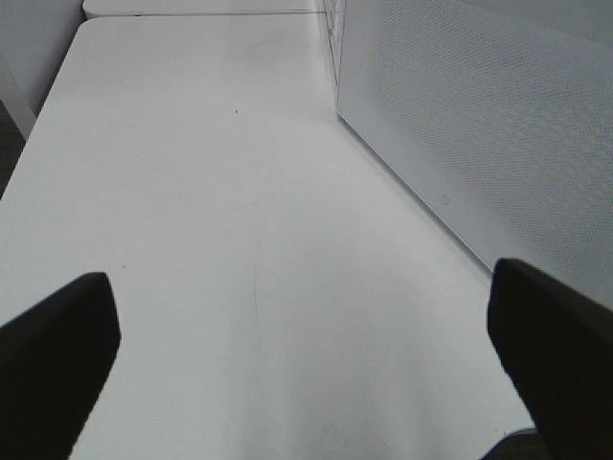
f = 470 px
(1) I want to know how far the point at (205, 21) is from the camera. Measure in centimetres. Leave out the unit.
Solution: 68.4
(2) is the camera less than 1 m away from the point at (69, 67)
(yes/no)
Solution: yes
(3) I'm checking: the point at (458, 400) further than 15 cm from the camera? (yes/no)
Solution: yes
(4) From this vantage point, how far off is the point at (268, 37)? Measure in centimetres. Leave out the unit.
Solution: 65.7
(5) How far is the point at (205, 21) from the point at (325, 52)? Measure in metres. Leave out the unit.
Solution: 0.186
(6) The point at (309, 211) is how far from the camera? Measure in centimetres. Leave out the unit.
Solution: 45.9
